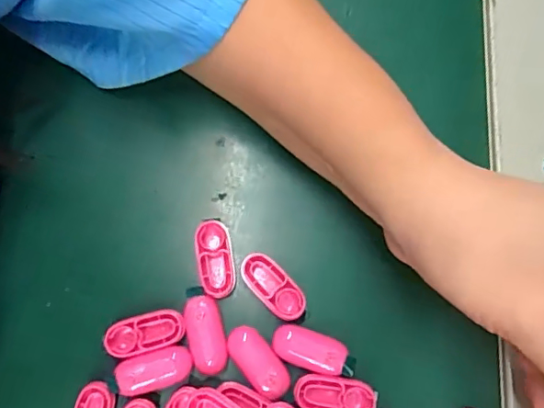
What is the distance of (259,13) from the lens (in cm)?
19.8

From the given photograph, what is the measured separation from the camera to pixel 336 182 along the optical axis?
0.717ft

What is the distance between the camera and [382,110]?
188 mm

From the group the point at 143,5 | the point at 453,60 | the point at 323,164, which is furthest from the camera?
the point at 453,60

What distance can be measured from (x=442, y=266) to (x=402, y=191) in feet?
0.096

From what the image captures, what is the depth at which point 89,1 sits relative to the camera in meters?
0.192

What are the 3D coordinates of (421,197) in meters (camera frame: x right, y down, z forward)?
(0.052, -0.002, 0.180)

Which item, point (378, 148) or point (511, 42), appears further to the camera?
point (511, 42)

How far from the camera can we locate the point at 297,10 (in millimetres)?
200

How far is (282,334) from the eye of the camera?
226 millimetres

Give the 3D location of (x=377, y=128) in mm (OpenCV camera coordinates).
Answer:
(38, -27, 187)

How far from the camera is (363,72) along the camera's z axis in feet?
0.636

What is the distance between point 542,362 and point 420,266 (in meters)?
0.049

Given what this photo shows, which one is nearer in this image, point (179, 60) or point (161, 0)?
point (161, 0)

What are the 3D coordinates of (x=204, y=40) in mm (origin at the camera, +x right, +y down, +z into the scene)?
(-27, -65, 204)

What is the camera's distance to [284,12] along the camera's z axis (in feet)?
0.654

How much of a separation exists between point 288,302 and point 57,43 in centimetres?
16.0

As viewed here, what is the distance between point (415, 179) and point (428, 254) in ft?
0.087

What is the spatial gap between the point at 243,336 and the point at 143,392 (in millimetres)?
48

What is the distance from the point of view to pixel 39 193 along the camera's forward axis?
24.8cm

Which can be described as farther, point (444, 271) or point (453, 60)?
point (453, 60)

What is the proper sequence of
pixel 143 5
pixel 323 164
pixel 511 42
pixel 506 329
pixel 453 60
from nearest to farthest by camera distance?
pixel 506 329 < pixel 143 5 < pixel 323 164 < pixel 453 60 < pixel 511 42

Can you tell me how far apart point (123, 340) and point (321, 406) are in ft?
0.295
